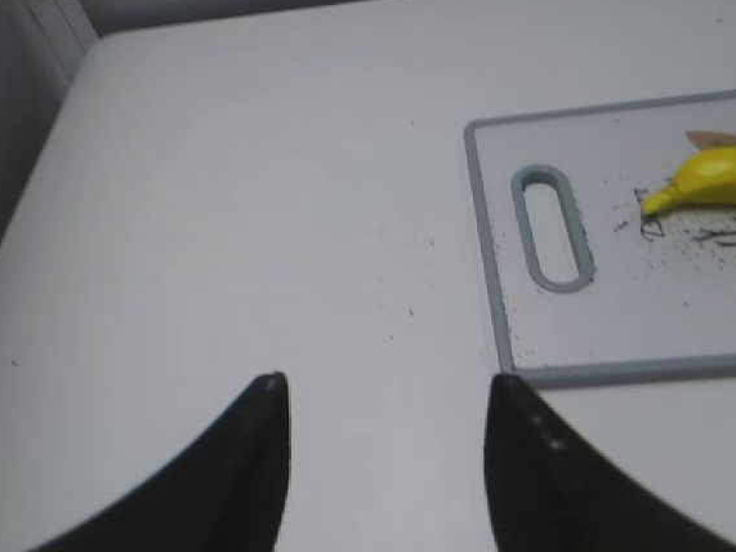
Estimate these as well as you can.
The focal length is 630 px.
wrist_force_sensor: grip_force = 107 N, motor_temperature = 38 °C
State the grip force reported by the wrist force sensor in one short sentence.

The grip force is 107 N.

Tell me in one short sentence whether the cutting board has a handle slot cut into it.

Yes, the cutting board has a handle slot.

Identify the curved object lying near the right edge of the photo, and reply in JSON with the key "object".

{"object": "banana"}

For this image, determine the depth of the board at (489, 249). Report lengths in centimetres.

I'd estimate 42.5 cm.

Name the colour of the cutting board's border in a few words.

Grey

